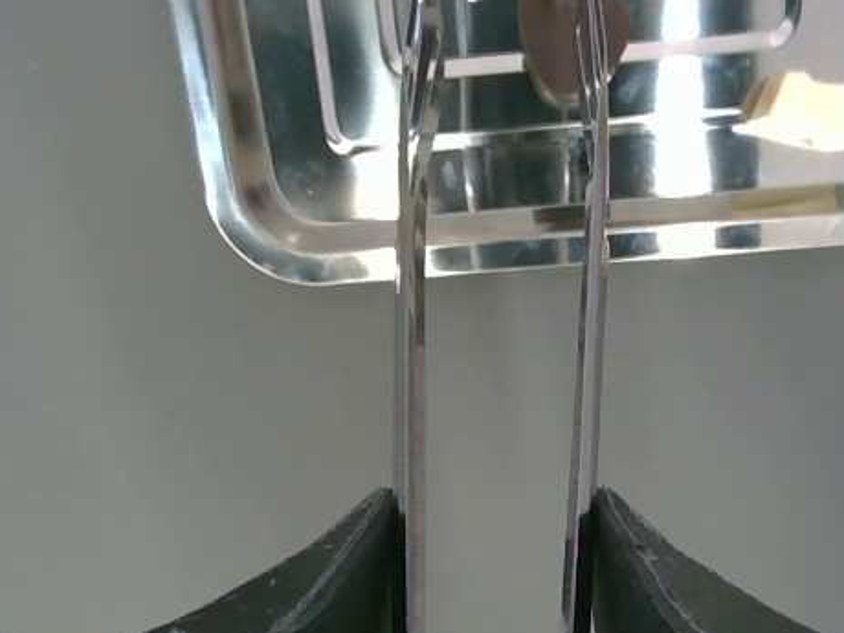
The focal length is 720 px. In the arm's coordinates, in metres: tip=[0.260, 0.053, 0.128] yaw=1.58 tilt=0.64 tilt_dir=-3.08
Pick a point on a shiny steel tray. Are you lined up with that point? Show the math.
Shiny steel tray: pixel (285, 37)
Spot straight below the gripper: (510, 383)
Error right in the image ≈ -0.073 m
Error up in the image ≈ 0.115 m
Image right, in the arm's axes = (cos(yaw), sin(yaw)) = (cos(1.58), sin(1.58)) = (-0.009, 1.000)
Image up, in the arm's axes = (-sin(yaw), cos(yaw)) = (-1.000, -0.009)
Move = error right * image right + error up * image up = -0.073 * (-0.009, 1.000) + 0.115 * (-1.000, -0.009) = (-0.114, -0.074) m
Goal = tip + move = (0.260, 0.053) + (-0.114, -0.074) = (0.146, -0.021) m
Length of the move = sqrt((-0.114)^2 + (-0.074)^2) = 0.136 m
Lined up (within 0.02 m)? 0.136 >= 0.02, so no
